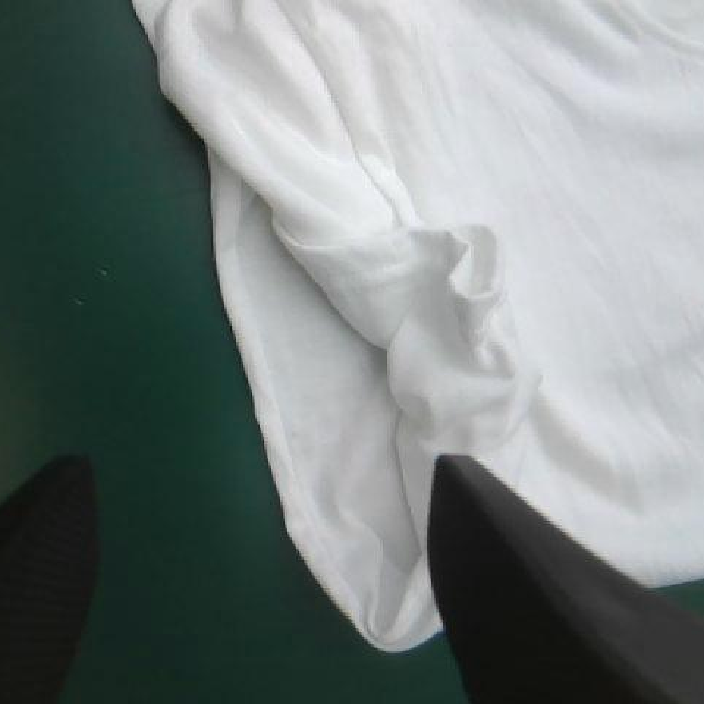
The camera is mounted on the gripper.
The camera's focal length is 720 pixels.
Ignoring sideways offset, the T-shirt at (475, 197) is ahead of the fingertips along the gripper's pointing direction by 153 millimetres.
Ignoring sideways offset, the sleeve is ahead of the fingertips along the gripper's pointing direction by 159 millimetres.
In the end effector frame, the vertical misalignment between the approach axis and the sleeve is 57 millimetres up.
